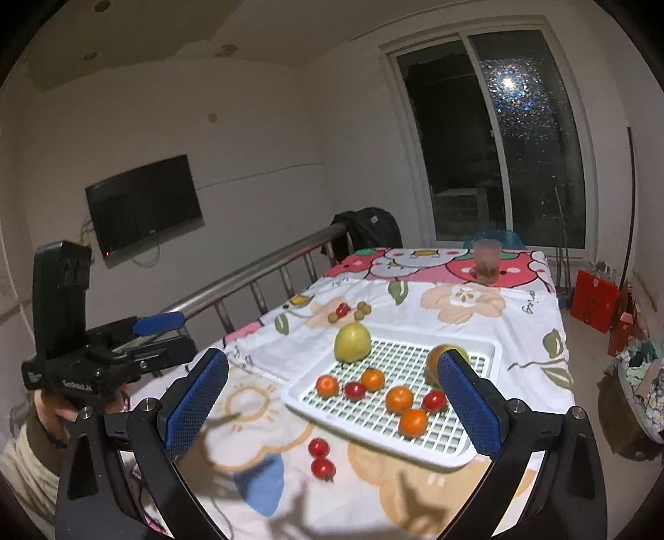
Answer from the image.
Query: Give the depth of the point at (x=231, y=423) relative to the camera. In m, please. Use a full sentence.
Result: From where the picture was taken, the point at (x=231, y=423) is about 0.360 m away.
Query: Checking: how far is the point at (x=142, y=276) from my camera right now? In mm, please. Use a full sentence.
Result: Relative to the camera, the point at (x=142, y=276) sits at a depth of 1325 mm.
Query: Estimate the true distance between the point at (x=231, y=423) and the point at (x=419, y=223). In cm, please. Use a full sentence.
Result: distance from the point at (x=231, y=423) to the point at (x=419, y=223) is roughly 214.0 cm
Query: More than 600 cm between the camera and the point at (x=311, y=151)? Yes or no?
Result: no
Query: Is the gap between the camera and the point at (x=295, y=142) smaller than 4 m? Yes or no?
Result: yes
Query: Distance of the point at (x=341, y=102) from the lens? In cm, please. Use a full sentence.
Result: The depth of the point at (x=341, y=102) is 202.9 cm.
